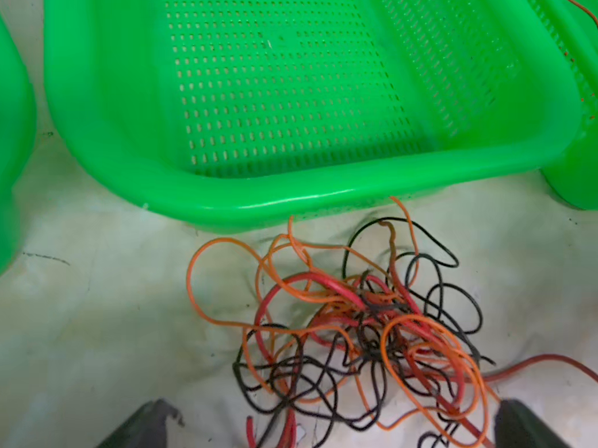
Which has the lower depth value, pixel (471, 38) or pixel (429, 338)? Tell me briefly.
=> Pixel (429, 338) is nearer the lens.
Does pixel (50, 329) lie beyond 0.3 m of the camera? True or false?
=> False
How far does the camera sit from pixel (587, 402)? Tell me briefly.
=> Around 0.233 m.
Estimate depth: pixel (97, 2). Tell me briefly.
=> Pixel (97, 2) sits about 0.186 m away.
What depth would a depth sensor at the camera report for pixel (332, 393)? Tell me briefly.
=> Roughly 0.212 m.
